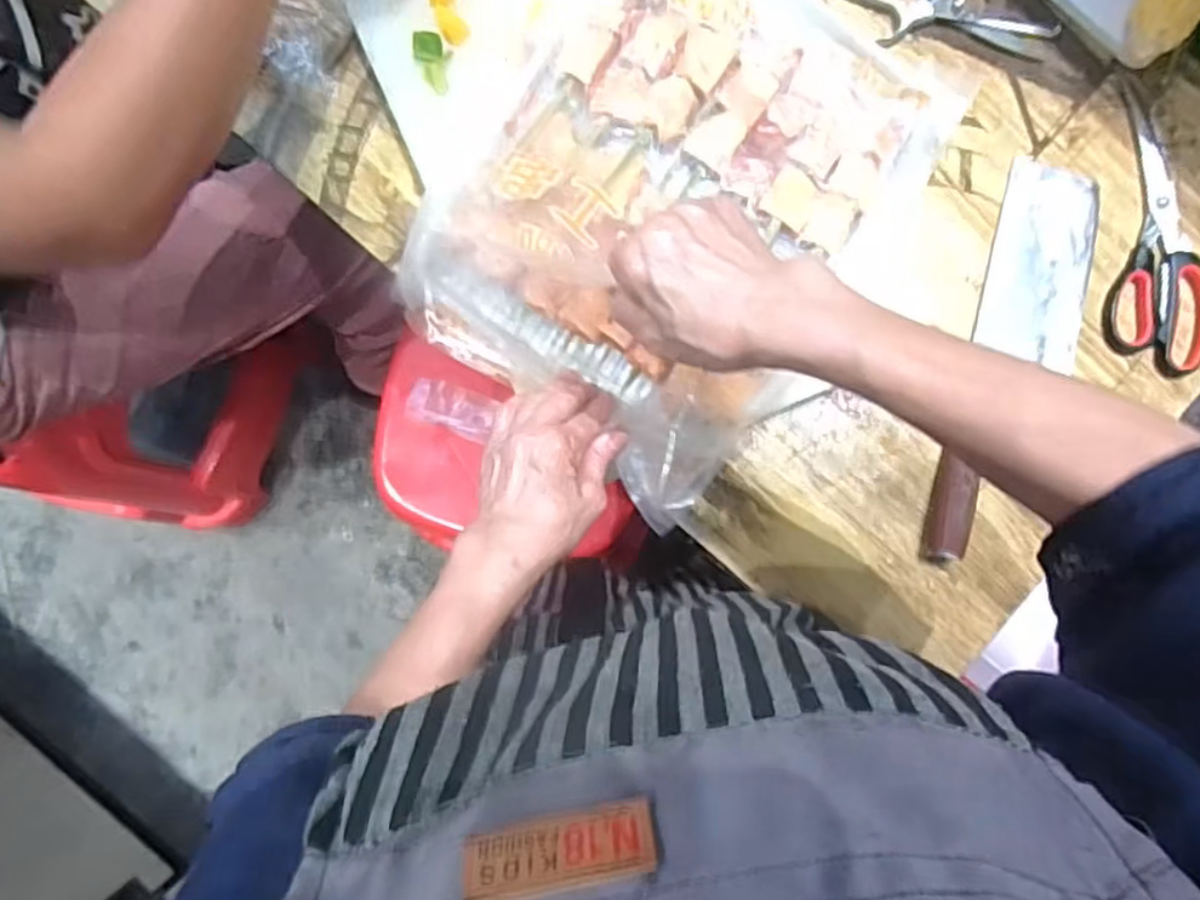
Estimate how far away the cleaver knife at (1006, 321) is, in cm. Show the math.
Edge pixels: (1058, 167), (961, 559)
Physical size across the line of sight ≈ 31.6 cm
Size in the image = √((1058 − 961)² + (559 − 167)²) = 404 px
Focal length ≈ 770 px
Distance = focal length × physical size ÷ size in the image = 770 × 31.6 ÷ 404 = 60.2 cm
